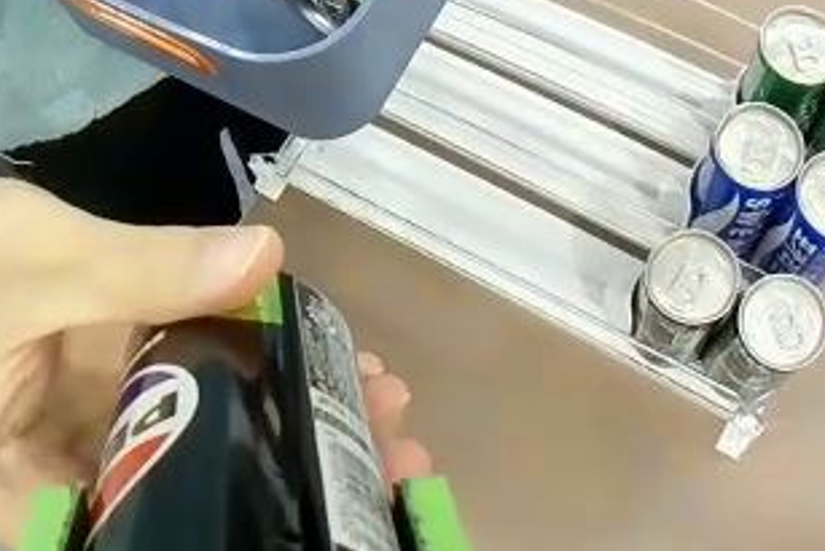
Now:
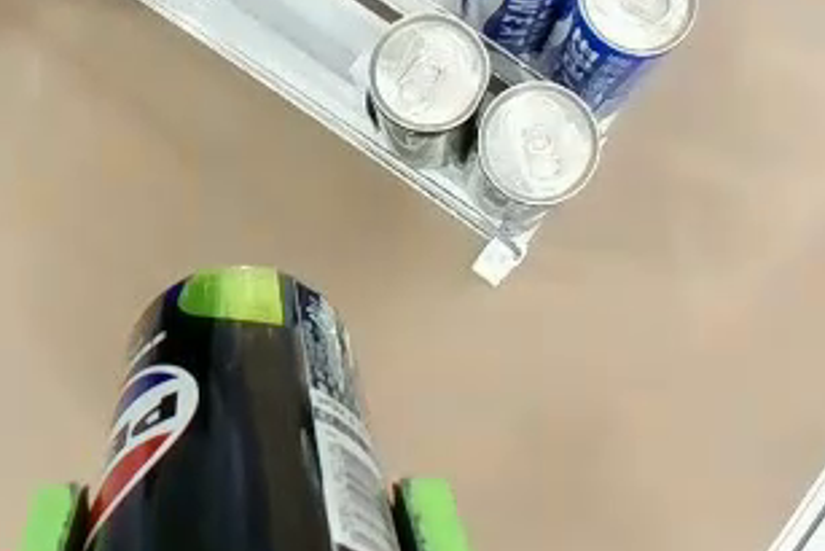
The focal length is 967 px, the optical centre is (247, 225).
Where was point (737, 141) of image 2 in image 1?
out of view
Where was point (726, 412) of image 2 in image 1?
out of view
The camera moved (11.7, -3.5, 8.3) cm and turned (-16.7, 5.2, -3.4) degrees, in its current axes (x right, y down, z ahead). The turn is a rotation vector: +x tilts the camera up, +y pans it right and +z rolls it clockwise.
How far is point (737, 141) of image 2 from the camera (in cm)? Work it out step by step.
Same point in image 1: out of view, so can't triangulate
Depth by eye ≈ 49.2 cm
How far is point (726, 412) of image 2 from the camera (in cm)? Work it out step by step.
Same point in image 1: out of view, so can't triangulate
Depth by eye ≈ 48.2 cm
